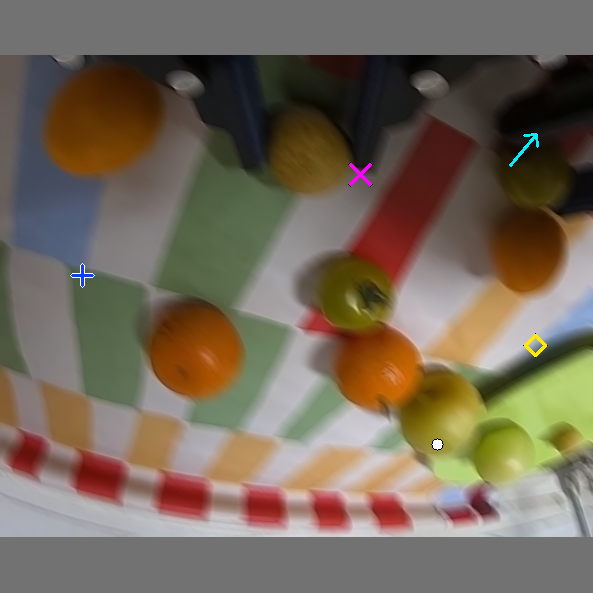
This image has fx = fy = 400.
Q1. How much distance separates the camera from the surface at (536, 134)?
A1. 4 inches

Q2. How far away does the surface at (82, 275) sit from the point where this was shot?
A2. 6 inches

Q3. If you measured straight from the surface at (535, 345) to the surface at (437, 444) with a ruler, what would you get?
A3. 3 inches

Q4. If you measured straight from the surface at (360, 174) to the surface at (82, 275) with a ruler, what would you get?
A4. 5 inches

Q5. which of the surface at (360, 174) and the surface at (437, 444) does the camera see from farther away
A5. The surface at (437, 444)

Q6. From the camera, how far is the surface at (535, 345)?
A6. 8 inches

